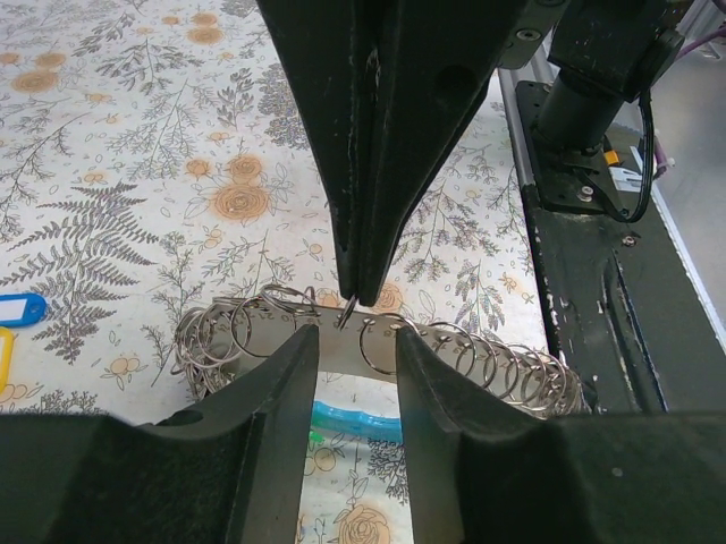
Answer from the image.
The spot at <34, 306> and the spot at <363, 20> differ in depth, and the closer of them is the spot at <363, 20>.
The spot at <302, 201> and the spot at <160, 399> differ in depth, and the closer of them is the spot at <160, 399>.
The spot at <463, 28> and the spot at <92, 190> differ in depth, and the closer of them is the spot at <463, 28>.
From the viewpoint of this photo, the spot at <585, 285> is 330 mm away.
